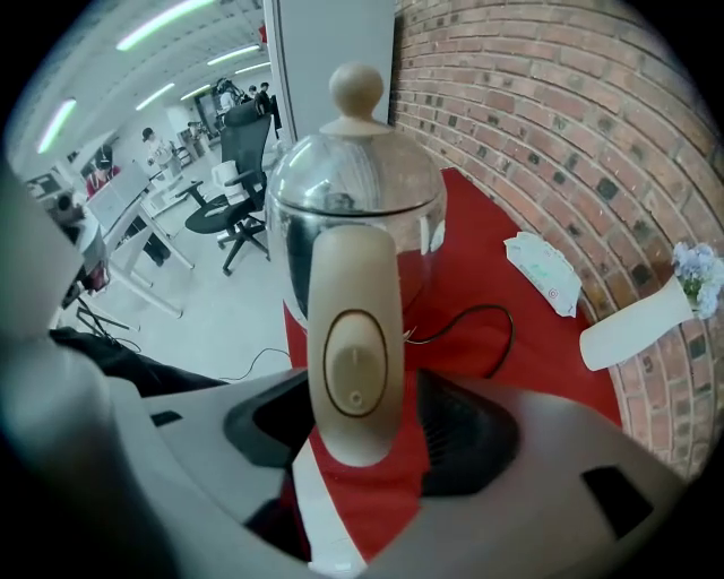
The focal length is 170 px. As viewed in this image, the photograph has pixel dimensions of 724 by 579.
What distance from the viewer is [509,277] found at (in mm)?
279

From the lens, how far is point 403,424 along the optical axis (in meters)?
0.168

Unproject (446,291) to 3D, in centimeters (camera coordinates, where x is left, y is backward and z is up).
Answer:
(-13.9, -26.6, -0.9)

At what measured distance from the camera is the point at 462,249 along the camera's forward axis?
31.8cm

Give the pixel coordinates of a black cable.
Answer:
(511, 325)

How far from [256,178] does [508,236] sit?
1.434 metres

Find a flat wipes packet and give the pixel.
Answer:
[545, 273]

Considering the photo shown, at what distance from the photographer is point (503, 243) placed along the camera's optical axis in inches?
13.10

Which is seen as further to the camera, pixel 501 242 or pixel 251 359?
pixel 251 359

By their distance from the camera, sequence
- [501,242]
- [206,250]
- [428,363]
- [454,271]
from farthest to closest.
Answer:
1. [206,250]
2. [501,242]
3. [454,271]
4. [428,363]

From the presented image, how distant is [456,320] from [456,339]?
0.030 metres

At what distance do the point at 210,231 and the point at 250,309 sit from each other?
0.575 metres

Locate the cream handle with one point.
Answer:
(353, 352)

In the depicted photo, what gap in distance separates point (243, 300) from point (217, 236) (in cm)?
78.9

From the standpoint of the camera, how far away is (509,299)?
0.835ft

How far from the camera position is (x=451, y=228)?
352mm

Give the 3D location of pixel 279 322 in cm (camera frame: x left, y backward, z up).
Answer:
(51.6, -99.5, -23.2)

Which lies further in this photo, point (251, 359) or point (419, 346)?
point (251, 359)

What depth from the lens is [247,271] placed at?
3.911 ft

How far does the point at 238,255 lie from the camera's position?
1286mm
